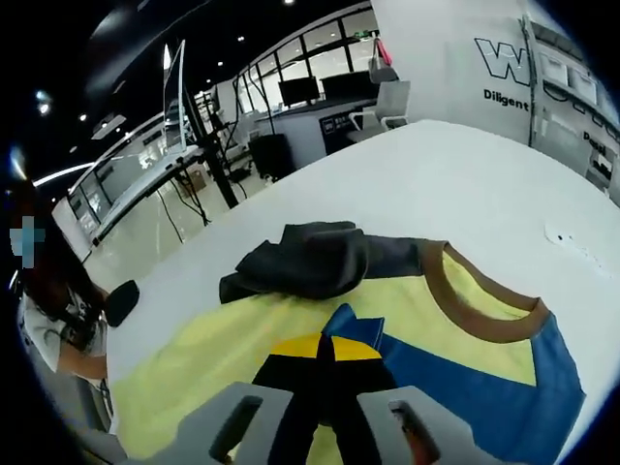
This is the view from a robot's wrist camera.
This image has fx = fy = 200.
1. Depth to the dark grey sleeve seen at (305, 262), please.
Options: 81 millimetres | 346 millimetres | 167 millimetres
167 millimetres
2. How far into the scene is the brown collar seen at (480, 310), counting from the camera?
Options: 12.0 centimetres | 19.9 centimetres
12.0 centimetres
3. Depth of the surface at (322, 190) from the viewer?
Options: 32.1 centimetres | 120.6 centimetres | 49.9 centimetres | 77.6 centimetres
32.1 centimetres
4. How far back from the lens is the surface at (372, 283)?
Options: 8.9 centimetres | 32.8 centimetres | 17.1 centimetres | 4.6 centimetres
17.1 centimetres
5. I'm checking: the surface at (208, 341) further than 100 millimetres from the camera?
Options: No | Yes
Yes
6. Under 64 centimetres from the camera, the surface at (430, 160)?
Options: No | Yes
Yes
